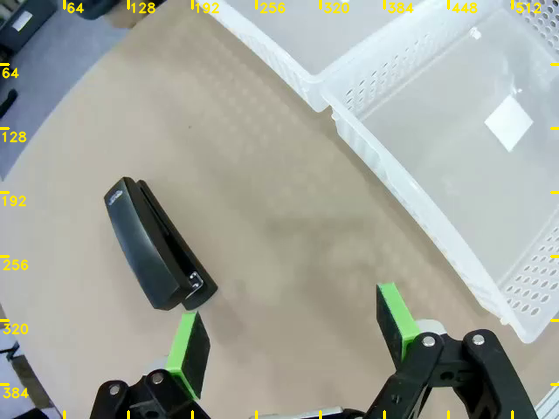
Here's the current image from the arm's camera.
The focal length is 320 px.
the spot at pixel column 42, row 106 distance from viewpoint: 144.7 cm
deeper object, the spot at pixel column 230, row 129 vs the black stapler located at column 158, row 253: The spot at pixel column 230, row 129
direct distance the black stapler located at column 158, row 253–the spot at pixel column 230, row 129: 12.1 cm
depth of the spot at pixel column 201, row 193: 26.0 cm
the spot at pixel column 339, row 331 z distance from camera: 23.2 cm
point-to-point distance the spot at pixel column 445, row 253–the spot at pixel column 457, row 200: 5.8 cm
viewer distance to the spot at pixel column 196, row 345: 12.2 cm
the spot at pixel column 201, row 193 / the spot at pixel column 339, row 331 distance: 15.8 cm
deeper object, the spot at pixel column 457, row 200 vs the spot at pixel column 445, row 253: The spot at pixel column 457, row 200
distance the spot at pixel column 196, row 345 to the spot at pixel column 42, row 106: 206.4 cm
